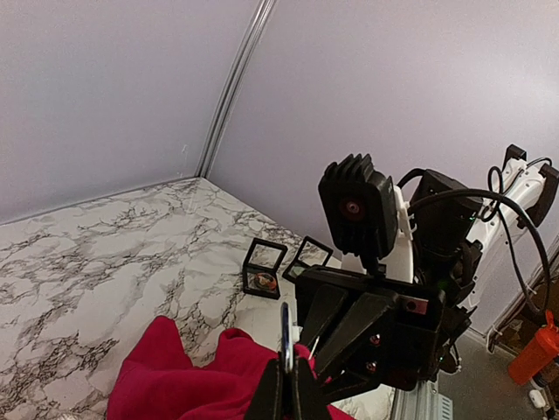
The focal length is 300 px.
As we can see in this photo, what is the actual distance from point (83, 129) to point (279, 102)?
51.4cm

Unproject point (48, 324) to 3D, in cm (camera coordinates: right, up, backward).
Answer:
(-31.0, -14.2, -28.3)

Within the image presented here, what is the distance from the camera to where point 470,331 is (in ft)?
2.22

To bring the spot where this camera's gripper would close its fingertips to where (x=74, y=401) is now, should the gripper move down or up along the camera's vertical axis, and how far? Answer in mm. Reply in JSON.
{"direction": "down", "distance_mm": 151}

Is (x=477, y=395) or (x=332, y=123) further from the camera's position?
(x=332, y=123)

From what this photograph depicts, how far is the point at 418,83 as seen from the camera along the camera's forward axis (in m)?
0.62

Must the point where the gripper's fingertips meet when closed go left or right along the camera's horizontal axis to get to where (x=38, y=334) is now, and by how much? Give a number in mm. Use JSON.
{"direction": "left", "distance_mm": 313}

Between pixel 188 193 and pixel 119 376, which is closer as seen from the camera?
pixel 119 376

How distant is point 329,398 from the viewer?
0.468 feet

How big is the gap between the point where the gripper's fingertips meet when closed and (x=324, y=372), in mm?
47

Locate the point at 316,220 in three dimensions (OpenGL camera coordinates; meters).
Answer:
(0.087, -0.014, -0.816)

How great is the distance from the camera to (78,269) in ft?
1.27

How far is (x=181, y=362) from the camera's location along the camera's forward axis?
1.084 feet

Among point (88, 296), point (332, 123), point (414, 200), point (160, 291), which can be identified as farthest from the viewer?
point (332, 123)

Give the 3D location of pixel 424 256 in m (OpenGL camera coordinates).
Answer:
(0.111, -0.032, -0.215)

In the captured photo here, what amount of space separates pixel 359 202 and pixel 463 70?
0.67m

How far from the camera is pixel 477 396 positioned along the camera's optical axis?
450 millimetres

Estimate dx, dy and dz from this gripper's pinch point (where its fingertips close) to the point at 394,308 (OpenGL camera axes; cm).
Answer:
(6.1, 0.0, -6.2)

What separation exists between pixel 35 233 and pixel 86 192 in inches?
7.32

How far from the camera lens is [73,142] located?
1.548 ft

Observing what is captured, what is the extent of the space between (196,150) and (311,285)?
764 millimetres

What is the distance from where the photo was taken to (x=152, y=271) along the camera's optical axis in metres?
0.46

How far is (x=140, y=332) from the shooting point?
0.35 m

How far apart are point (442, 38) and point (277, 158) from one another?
0.56 metres

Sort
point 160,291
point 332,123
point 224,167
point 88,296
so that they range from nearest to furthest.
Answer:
point 88,296 → point 160,291 → point 332,123 → point 224,167

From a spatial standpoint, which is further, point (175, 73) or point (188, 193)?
point (188, 193)

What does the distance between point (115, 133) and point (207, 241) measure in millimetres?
319
